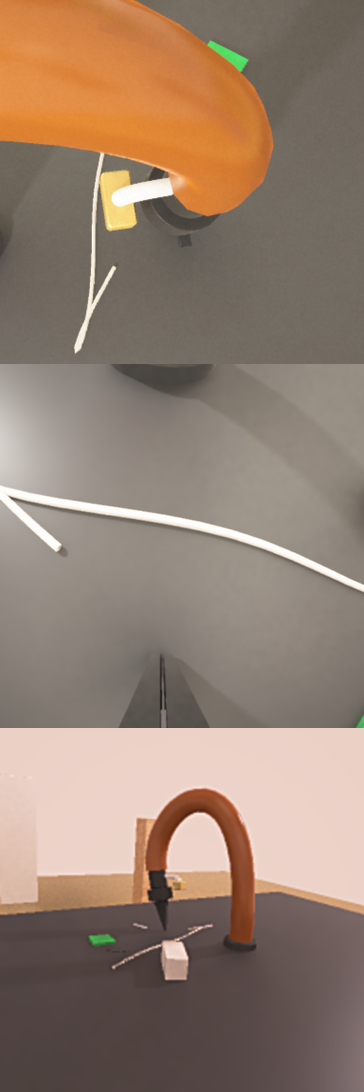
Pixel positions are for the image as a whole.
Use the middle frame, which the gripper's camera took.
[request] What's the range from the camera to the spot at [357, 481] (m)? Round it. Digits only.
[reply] 0.17
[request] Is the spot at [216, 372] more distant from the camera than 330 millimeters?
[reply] no
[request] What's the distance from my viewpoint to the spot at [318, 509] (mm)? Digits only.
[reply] 152
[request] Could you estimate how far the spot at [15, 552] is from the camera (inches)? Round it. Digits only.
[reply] 4
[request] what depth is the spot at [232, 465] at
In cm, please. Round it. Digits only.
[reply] 14
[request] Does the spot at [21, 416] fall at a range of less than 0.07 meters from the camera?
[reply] no
